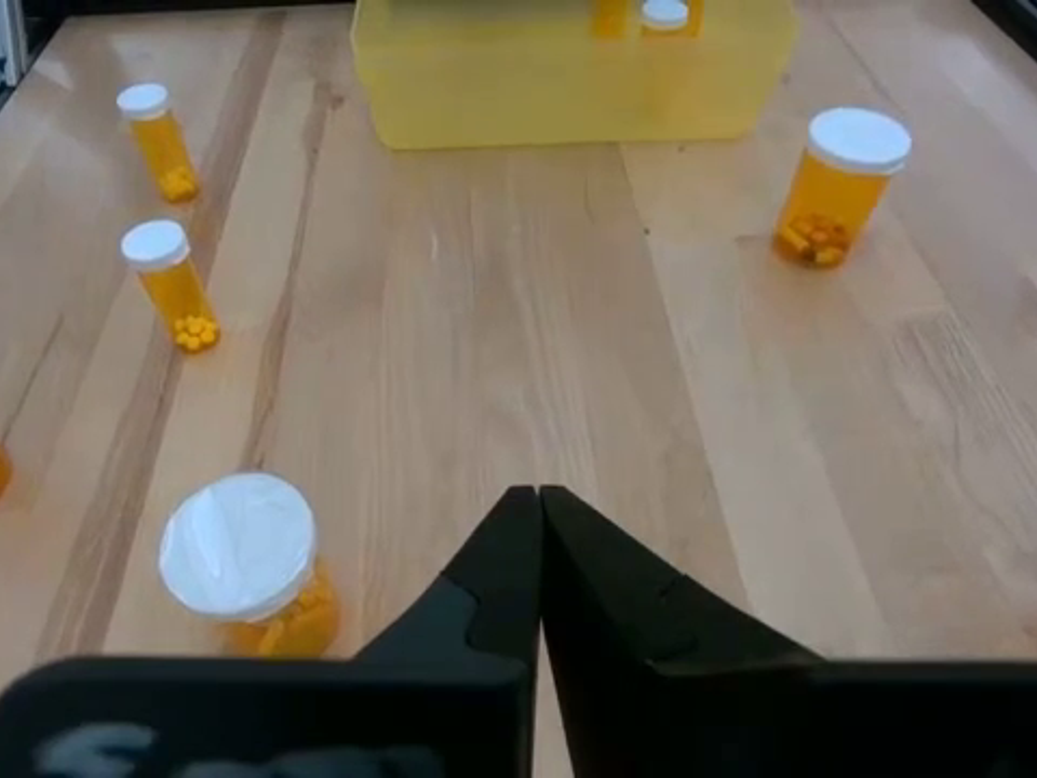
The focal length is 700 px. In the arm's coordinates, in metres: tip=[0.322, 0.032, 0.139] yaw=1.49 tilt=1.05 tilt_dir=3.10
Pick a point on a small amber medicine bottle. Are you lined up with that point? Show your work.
Small amber medicine bottle: pixel (243, 575)
Spot straight below the gripper: (525, 742)
Offset right in the picture ≈ -0.078 m
Offset up in the picture ≈ 0.028 m
Picture right, in the arm's axes = (cos(yaw), sin(yaw)) = (cos(1.49), sin(1.49)) = (0.081, 0.997)
Picture up, in the arm's axes = (-sin(yaw), cos(yaw)) = (-0.997, 0.081)
Move = offset right × picture right + offset up × picture up = -0.078 × (0.081, 0.997) + 0.028 × (-0.997, 0.081) = (-0.034, -0.075) m
Target = tip + move = (0.322, 0.032) + (-0.034, -0.075) = (0.288, -0.043) m
Distance to move = √((-0.034)² + (-0.075)²) = 0.082 m
Lined up (within 0.02 m)? 0.082 ≥ 0.02, so no
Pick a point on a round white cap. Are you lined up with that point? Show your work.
Round white cap: pixel (152, 240)
Spot straight below the gripper: (525, 742)
Offset right in the picture ≈ -0.150 m
Offset up in the picture ≈ 0.180 m
Picture right, in the arm's axes = (cos(yaw), sin(yaw)) = (cos(1.49), sin(1.49)) = (0.081, 0.997)
Picture up, in the arm's axes = (-sin(yaw), cos(yaw)) = (-0.997, 0.081)
Move = offset right × picture right + offset up × picture up = -0.150 × (0.081, 0.997) + 0.180 × (-0.997, 0.081) = (-0.192, -0.135) m
Target = tip + move = (0.322, 0.032) + (-0.192, -0.135) = (0.130, -0.103) m
Distance to move = √((-0.192)² + (-0.135)²) = 0.235 m
Lined up (within 0.02 m)? 0.235 ≥ 0.02, so no
